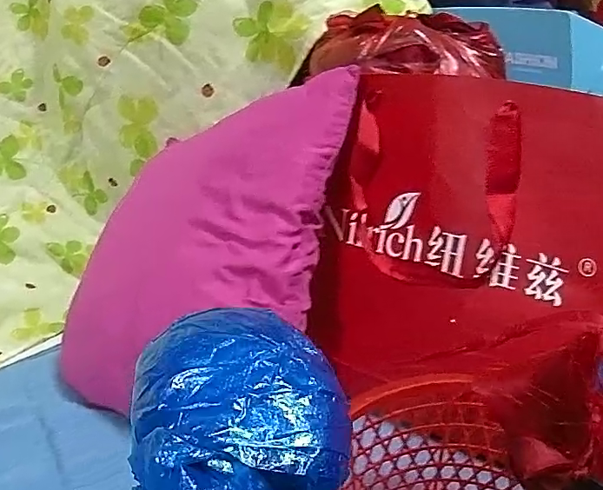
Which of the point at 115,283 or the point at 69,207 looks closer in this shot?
the point at 115,283

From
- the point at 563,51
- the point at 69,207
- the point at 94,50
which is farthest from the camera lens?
the point at 69,207

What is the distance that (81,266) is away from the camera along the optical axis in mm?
914

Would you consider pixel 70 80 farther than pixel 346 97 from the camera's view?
Yes

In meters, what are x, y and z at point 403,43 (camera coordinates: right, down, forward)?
(0.109, -0.212, 0.523)

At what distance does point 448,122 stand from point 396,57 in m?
0.13

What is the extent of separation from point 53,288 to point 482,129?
2.532 ft

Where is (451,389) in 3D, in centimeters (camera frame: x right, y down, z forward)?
(10.7, 9.5, 35.4)

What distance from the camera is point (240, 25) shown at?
2.361 ft

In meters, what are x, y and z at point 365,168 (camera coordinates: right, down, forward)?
(0.059, -0.072, 0.491)

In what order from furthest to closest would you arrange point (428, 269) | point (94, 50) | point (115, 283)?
point (94, 50) → point (115, 283) → point (428, 269)

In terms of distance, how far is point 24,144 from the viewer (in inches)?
36.94

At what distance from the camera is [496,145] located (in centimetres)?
40.5

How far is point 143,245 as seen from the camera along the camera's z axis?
526 millimetres

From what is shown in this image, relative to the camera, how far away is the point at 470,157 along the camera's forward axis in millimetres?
424

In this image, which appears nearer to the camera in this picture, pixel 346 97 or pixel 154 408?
pixel 154 408

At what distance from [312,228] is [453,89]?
0.18m

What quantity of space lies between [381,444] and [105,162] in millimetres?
729

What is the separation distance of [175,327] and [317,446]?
5.3cm

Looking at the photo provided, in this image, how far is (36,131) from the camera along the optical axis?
942 mm

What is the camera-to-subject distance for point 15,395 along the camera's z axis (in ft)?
2.02

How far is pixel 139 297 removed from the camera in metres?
0.49

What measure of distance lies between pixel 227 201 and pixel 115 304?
160 mm
